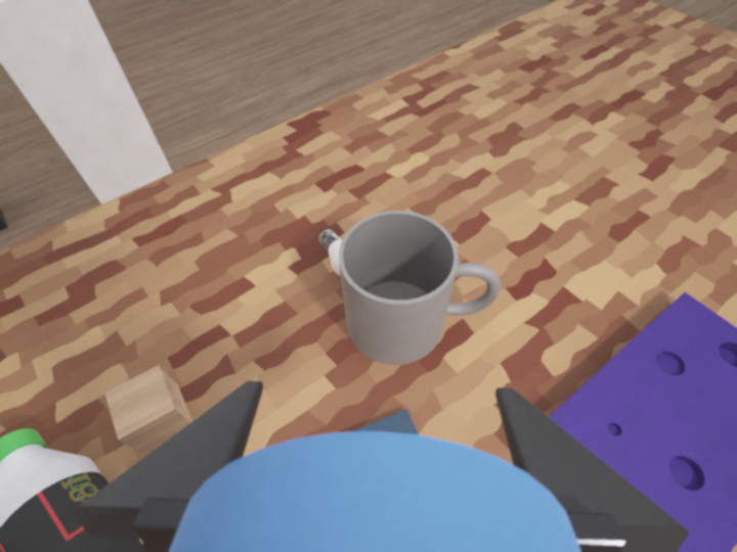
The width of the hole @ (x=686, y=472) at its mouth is 2.1 centimeters.
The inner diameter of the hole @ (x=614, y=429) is 0.9 centimeters.
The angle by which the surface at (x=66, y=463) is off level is 52°.
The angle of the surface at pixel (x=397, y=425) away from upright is 90°.
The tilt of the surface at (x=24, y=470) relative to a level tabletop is 33°.
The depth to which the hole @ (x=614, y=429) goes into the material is 0.4 centimeters.
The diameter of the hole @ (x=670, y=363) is 2.0 centimeters.
